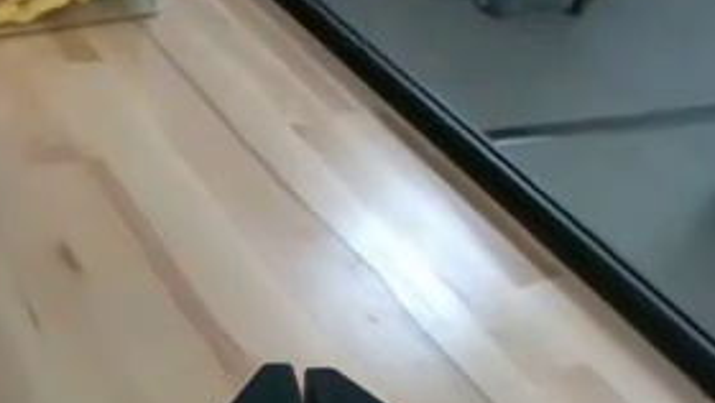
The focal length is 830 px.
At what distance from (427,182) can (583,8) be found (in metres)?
3.665

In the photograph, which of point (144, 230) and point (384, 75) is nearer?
point (144, 230)

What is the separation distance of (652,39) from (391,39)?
1468 mm

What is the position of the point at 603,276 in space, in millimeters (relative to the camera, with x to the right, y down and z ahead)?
(137, 43, 490)

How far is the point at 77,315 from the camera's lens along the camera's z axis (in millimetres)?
337

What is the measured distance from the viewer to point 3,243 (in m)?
0.355

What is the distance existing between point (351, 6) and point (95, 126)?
275.0 centimetres

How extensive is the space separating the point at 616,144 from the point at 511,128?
41.5 cm

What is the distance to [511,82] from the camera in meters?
3.010

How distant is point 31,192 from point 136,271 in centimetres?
7.0

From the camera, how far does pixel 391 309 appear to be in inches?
16.33

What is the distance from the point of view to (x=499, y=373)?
1.329 feet

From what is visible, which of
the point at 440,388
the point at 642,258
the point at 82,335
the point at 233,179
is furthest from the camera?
the point at 642,258

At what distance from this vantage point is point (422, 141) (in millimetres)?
569

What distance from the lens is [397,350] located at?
15.46 inches

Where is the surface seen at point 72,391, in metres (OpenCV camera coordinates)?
(-0.109, 0.073, 0.304)

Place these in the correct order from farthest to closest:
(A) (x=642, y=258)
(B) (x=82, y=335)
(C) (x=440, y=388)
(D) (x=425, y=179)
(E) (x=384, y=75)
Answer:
1. (A) (x=642, y=258)
2. (E) (x=384, y=75)
3. (D) (x=425, y=179)
4. (C) (x=440, y=388)
5. (B) (x=82, y=335)

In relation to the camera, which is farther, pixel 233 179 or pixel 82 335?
pixel 233 179

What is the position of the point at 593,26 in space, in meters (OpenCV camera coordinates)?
(0.997, -0.746, 3.814)

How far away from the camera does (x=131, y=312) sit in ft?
1.148

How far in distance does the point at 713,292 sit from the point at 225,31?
2056 millimetres

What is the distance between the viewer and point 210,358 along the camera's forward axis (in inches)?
13.57

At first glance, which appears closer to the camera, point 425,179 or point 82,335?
point 82,335
